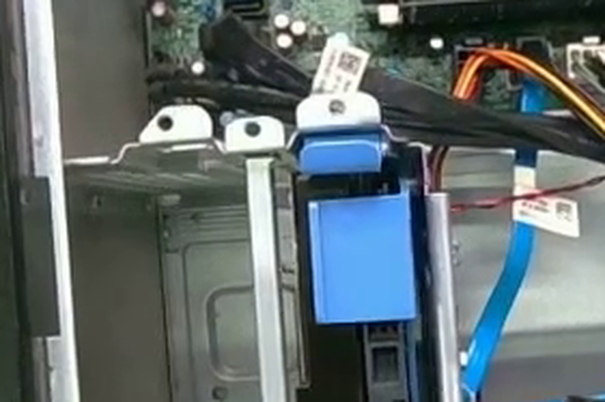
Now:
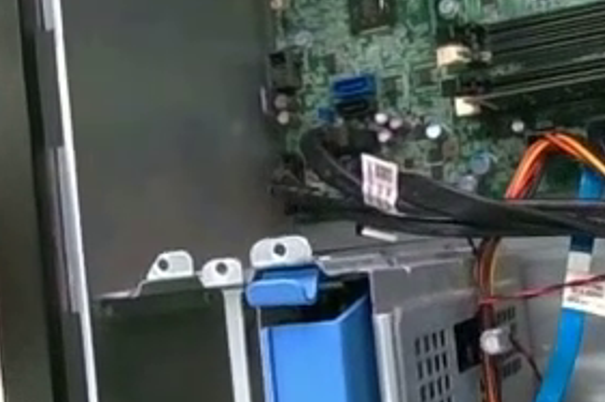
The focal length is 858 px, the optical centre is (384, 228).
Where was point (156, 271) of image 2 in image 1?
[153, 131]
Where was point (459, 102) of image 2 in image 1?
[381, 9]
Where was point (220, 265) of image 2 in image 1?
[251, 125]
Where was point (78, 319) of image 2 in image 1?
[46, 185]
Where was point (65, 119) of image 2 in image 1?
out of view
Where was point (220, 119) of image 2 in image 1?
out of view
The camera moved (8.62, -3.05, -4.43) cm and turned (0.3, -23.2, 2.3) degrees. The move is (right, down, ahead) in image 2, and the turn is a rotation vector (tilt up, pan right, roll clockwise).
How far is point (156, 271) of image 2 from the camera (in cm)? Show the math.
Match in image 1: (153, 131)
Lens distortion: small
Corrected for the turn = (153, 131) rotated by (-0.3, 23.2, -2.3) degrees = (503, 140)
Disparity in x = 503 - 156 = 347 px
Pixels from centre = 503 - 384 = 119 px
Depth = (focal length × move right - pixels from centre × move ahead) / disparity = (858 × 8.62 - 119 × (-4.43)) / 347 = (7395.96 - (-527.17)) / 347 = 7923.13 / 347 = 22.8 cm
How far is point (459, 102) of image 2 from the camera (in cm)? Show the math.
Match in image 1: (381, 9)
Lens distortion: small
Corrected for the turn = (381, 9) rotated by (-0.3, 23.2, -2.3) degrees = (738, -11)
Disparity in x = 738 - 459 = 279 px
Pixels from centre = 738 - 384 = 354 px
Depth = (focal length × move right - pixels from centre × move ahead) / disparity = (858 × 8.62 - 354 × (-4.43)) / 279 = (7395.96 - (-1568.22)) / 279 = 8964.18 / 279 = 32.1 cm
